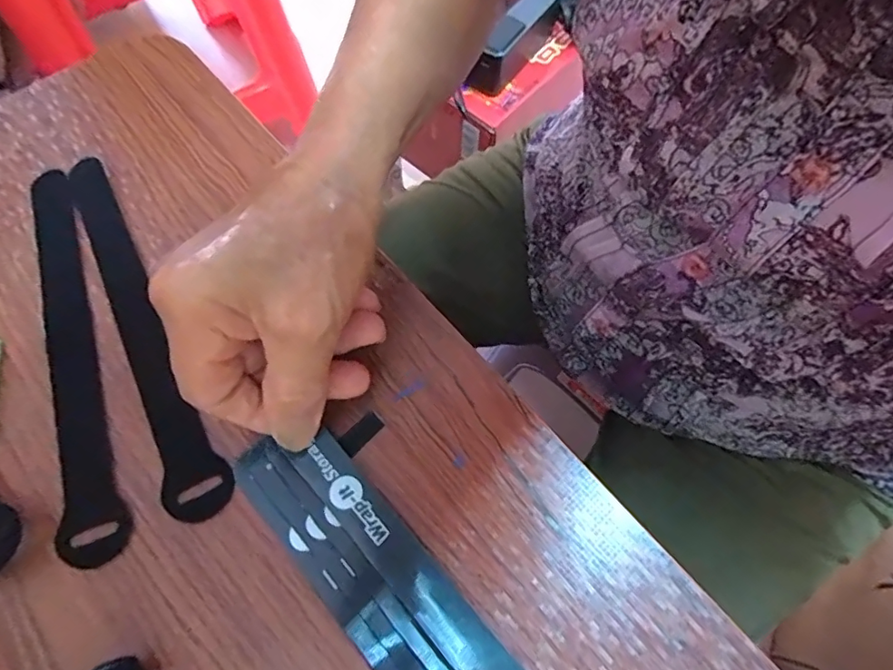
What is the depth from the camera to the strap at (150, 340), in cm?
24.5
